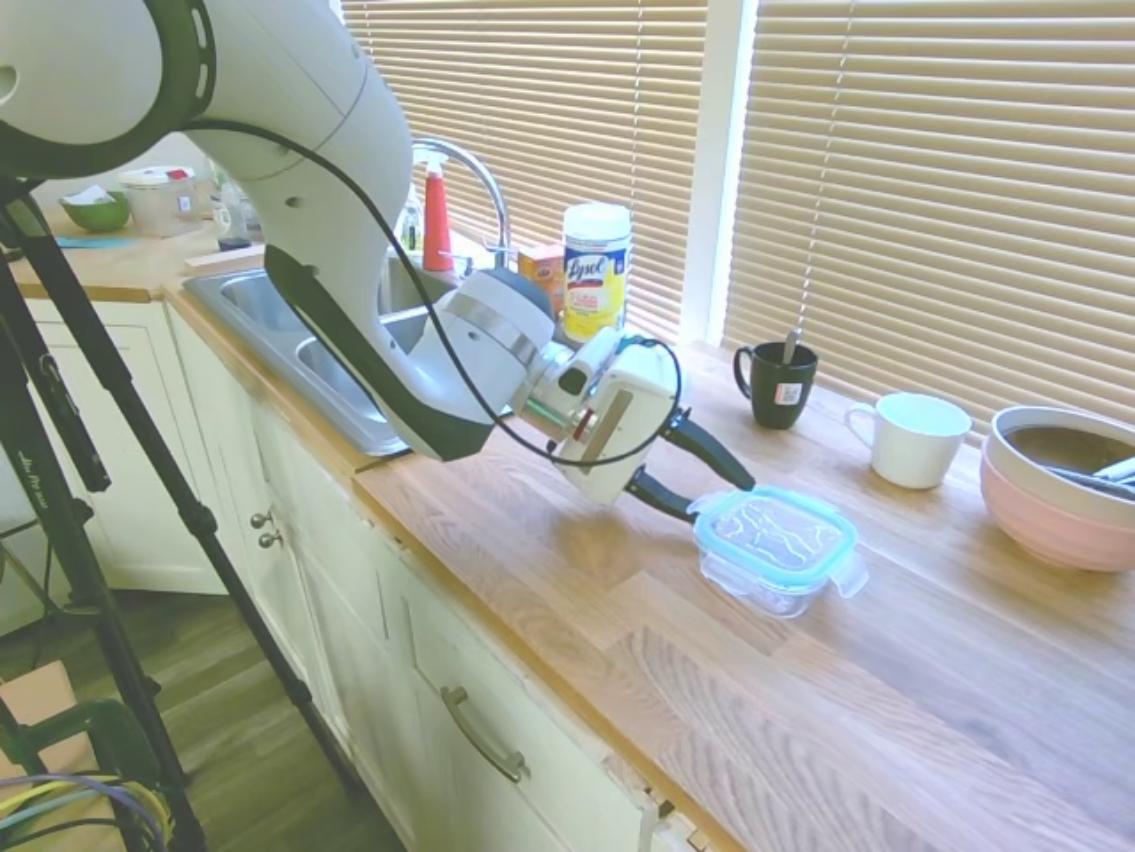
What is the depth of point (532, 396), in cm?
67.5
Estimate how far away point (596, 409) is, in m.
0.67
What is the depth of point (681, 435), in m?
0.65
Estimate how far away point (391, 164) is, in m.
0.43
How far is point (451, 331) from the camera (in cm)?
58.7
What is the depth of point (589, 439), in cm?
71.2
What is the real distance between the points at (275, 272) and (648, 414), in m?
0.34
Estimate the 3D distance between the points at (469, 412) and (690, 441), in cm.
21.1
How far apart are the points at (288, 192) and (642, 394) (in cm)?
34.2
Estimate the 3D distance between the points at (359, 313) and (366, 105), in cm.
13.4
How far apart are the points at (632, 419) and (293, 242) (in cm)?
34.2
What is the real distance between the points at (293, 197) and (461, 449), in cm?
24.7
